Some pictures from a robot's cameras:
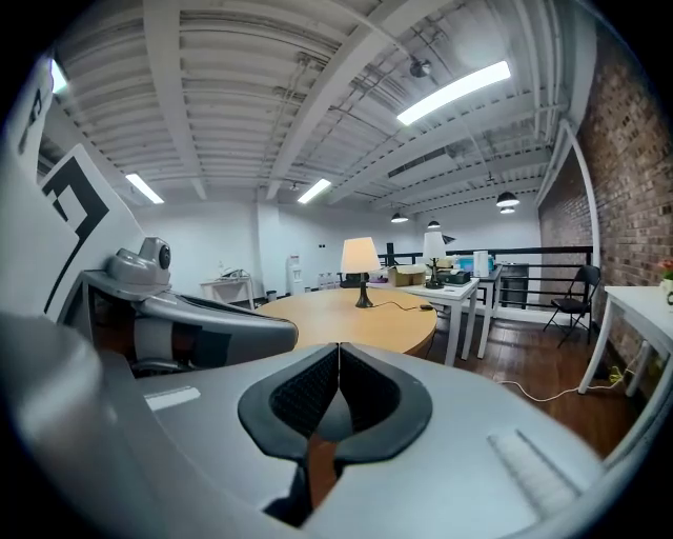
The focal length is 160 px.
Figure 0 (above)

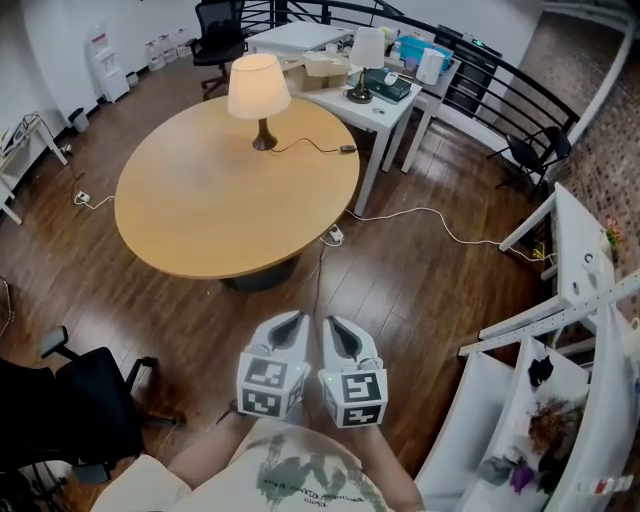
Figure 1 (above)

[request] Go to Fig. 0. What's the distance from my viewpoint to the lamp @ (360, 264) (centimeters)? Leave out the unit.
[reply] 74
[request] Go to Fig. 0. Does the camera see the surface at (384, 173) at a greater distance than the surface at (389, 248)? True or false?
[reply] false
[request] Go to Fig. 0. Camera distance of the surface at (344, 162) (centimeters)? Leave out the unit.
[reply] 305
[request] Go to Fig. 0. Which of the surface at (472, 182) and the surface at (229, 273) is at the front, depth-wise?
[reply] surface at (229, 273)
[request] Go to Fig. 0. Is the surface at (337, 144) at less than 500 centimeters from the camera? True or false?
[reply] true
